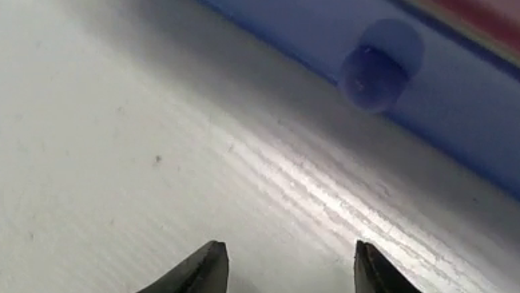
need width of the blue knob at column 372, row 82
18 millimetres
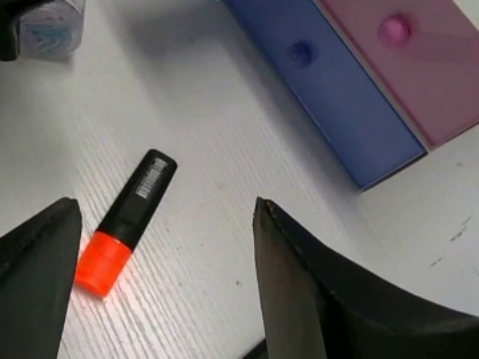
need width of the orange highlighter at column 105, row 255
26 millimetres
